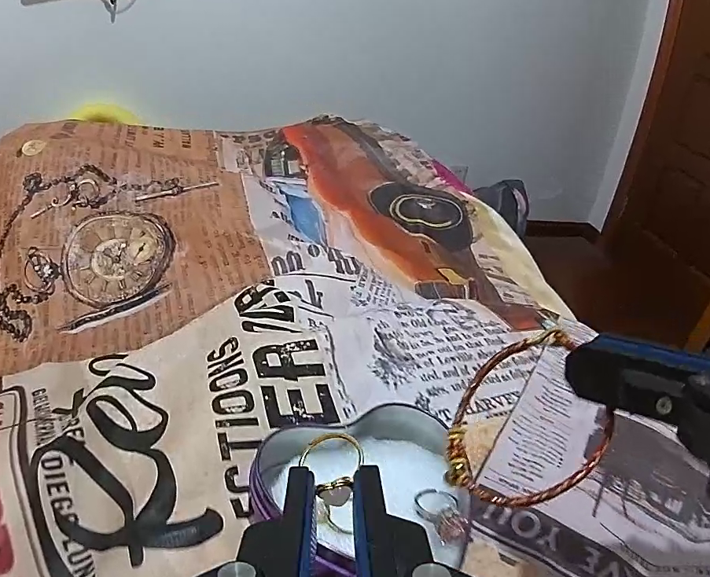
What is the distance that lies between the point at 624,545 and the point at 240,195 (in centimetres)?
51.9

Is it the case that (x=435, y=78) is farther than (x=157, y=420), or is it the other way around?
(x=435, y=78)

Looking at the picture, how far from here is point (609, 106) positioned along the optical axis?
1821mm

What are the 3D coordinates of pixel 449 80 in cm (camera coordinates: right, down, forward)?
(32.1, -71.9, 152.7)

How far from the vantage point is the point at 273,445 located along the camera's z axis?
0.199 meters

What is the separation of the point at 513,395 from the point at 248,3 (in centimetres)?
129.4

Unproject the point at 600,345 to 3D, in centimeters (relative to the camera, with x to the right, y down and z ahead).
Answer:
(7.7, 1.6, 13.7)

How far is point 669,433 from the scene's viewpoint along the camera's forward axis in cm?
27.0

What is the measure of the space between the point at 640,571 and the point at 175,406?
0.275 metres

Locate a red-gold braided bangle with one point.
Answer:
(529,431)

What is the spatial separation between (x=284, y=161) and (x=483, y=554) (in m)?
0.658

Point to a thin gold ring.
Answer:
[331,457]

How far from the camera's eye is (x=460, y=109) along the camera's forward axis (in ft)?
5.276

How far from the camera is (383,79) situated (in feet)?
4.748

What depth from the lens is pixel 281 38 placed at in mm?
1258

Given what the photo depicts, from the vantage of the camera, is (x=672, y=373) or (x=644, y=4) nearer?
(x=672, y=373)

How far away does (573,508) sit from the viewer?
8.60 inches

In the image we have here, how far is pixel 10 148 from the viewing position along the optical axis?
0.485m

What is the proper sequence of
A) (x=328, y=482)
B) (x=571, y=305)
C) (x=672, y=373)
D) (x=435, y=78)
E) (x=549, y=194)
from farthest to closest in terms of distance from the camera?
(x=549, y=194) > (x=571, y=305) > (x=435, y=78) > (x=328, y=482) > (x=672, y=373)

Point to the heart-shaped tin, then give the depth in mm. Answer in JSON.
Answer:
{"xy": [399, 420], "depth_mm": 232}
